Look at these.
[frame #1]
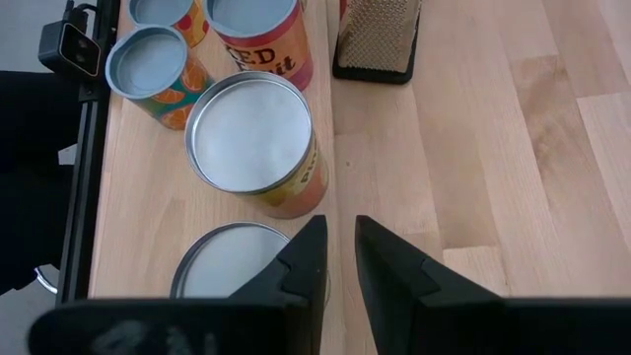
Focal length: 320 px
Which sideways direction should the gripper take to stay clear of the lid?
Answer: right
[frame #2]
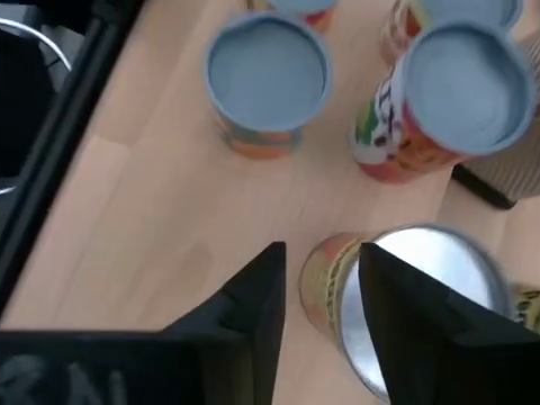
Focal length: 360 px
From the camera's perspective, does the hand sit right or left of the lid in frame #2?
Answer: left
